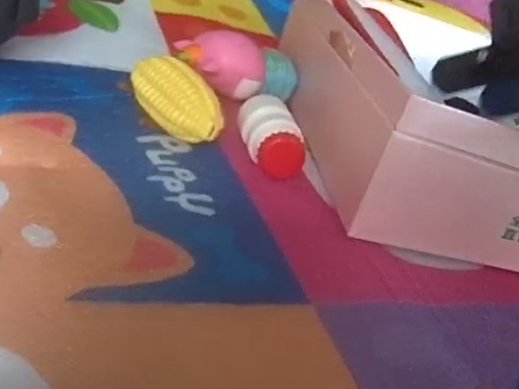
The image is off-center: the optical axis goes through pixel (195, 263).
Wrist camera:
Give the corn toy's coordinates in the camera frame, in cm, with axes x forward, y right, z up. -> [30.4, -0.6, 6.7]
